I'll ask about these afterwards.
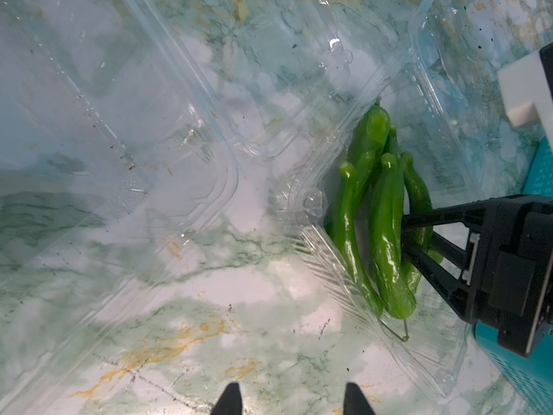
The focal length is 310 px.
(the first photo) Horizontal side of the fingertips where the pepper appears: right
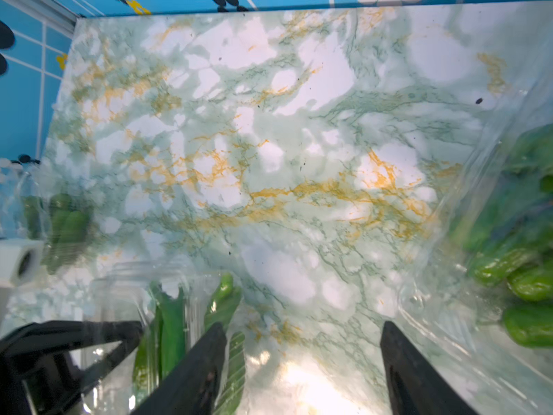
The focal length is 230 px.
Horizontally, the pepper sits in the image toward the right.
